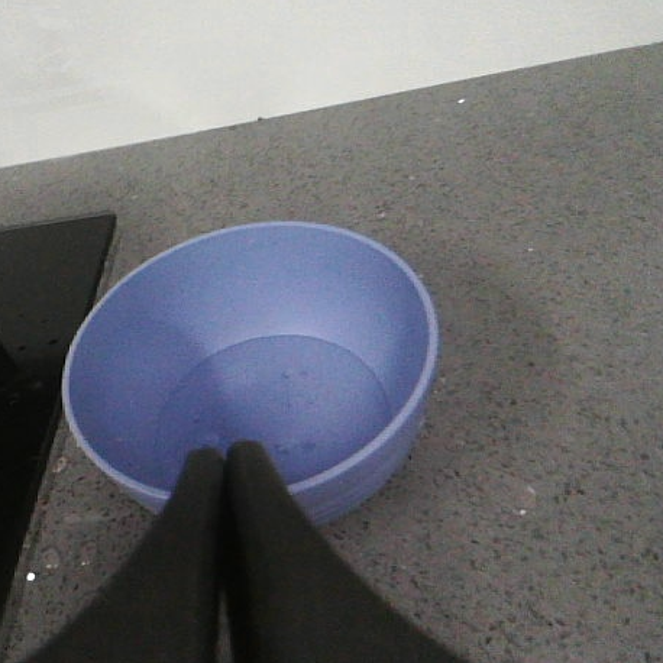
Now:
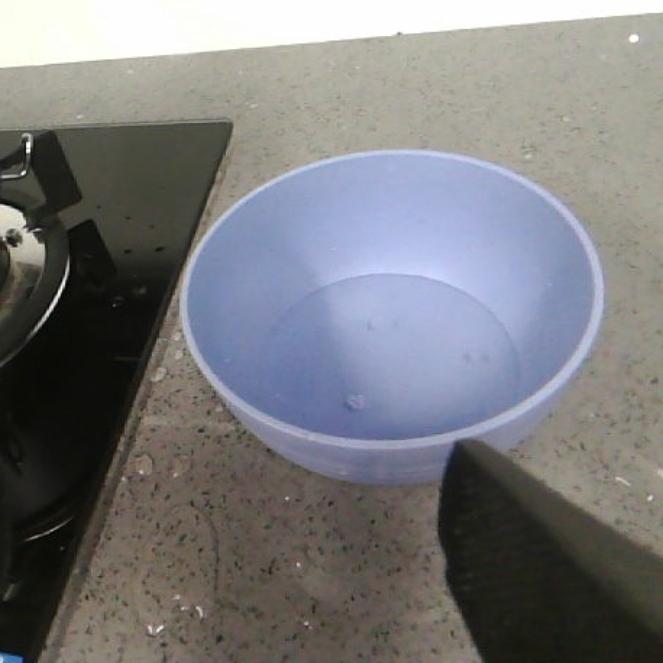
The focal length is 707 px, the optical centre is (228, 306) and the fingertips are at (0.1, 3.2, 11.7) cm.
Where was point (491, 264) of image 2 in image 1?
[352, 315]
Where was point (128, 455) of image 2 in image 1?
[34, 551]
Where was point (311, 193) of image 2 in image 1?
[183, 271]
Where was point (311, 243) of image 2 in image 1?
[191, 318]
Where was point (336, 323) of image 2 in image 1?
[223, 390]
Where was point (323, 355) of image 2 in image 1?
[214, 421]
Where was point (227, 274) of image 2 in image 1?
[110, 358]
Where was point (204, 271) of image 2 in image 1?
[86, 358]
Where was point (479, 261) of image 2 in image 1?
[342, 313]
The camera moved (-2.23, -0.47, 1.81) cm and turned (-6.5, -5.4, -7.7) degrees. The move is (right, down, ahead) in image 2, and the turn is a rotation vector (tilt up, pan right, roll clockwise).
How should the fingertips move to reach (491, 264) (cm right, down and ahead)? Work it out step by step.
Same point in image 1: (352, 315)
Lens distortion: small
With the camera's turn undone = (352, 315) rotated by (6.5, 5.4, 7.7) degrees = (426, 256)
Shift in x = 426 - 491 = -65 px
Pixels from centre = 426 - 228 = 198 px
Depth = (focal length * move right - pixels from centre * move ahead) / shift = (707 * (-2.23) - 198 * 1.81) / (-65) = (-1576.61 - 358.38) / (-65) = -1934.99 / (-65) = 29.8 cm
Right of the camera = (x - centre x) * depth / focal length = (491 - 228) * 29.8 / 707 = 11.1 cm
Down from the camera = (y - centre y) * depth / focal length = (264 - 306) * 29.8 / 707 = -1.8 cm
From the fingertips = (right, down, depth) - fingertips = (11.1, -1.8, 29.8) - (0.1, 3.2, 11.7) = (11.0, -5.0, 18.1) cm
Between the fingers? no
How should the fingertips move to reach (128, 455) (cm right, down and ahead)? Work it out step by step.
Same point in image 1: (34, 551)
Lens distortion: small
With the camera's turn undone = (34, 551) rotated by (6.5, 5.4, 7.7) degrees = (85, 438)
Shift in x = 85 - 128 = -43 px
Pixels from centre = 85 - 228 = -143 px
Depth = (focal length * move right - pixels from centre * move ahead) / shift = (707 * (-2.23) - (-143) * 1.81) / (-43) = (-1576.61 - (-258.83)) / (-43) = -1317.78 / (-43) = 30.6 cm
Right of the camera = (x - centre x) * depth / focal length = (128 - 228) * 30.6 / 707 = -4.3 cm
Down from the camera = (y - centre y) * depth / focal length = (455 - 306) * 30.6 / 707 = 6.4 cm
From the fingertips = (right, down, depth) - fingertips = (-4.3, 6.4, 30.6) - (0.1, 3.2, 11.7) = (-4.4, 3.2, 18.9) cm
Between the fingers? no
